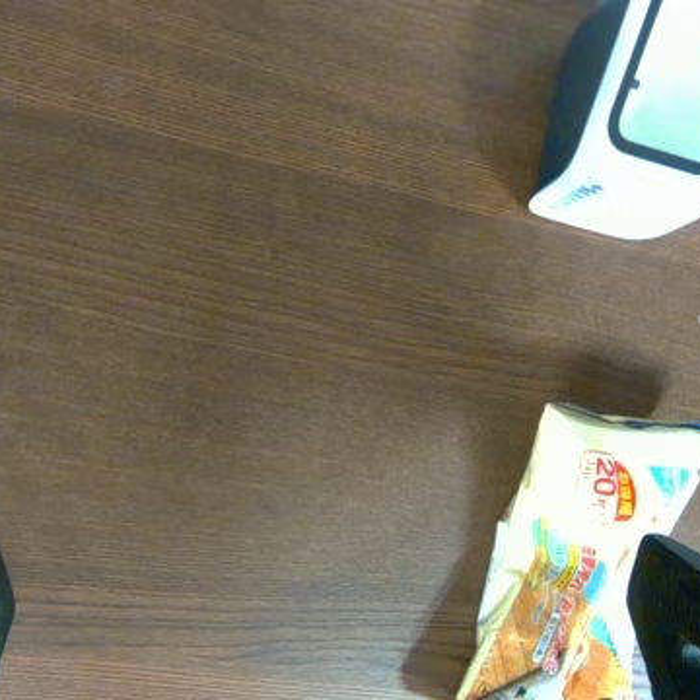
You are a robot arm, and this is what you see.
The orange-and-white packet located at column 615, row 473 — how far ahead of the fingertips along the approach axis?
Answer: 22.0 centimetres along the approach axis.
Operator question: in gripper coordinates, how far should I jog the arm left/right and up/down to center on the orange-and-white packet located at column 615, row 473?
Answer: Go 16.5 centimetres right and 14.7 centimetres down.
